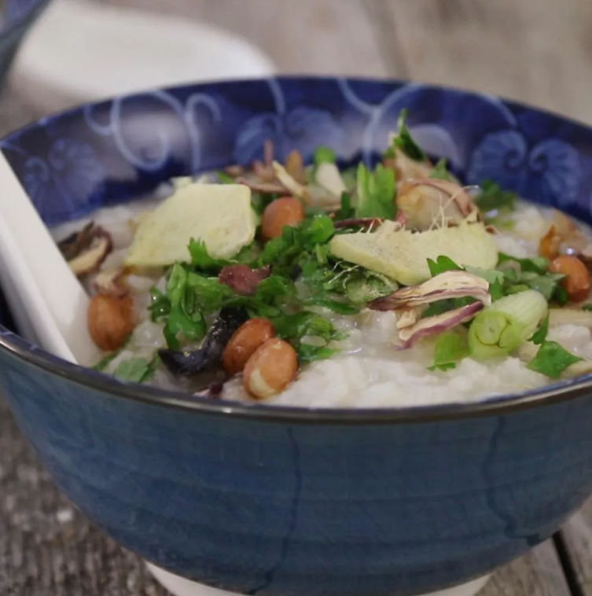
Question: Distance to the point at [502, 220] exceeds distance to the roasted peanut at [270, 369] by how much? A rough figure will do. Answer in a sentence.
Answer: It's 73 mm deeper.

Question: Who is nearer to the camera, the point at [457, 469] or the chopped green herb at [376, 193]? Answer in a sentence.
Answer: The point at [457, 469] is closer to the camera.

Question: camera to the sliced green onion at [506, 324] longer than camera to the point at [590, 388]?
Answer: Yes.

Question: Estimate the true distance between the point at [590, 388] and the roasted peanut at [270, 369]. A rough figure will do. Answer in a sentence.
Answer: I'd say 65 mm.

Question: Give an estimate of the distance between the point at [502, 220] and the sliced green onion at [506, 324]. A rough figure will do. Tell me briefly.
Answer: Roughly 69 mm.

Question: The point at [503, 510] — depth? A rough figure will do. Tell me briefly.
Answer: Somewhere near 249 mm.

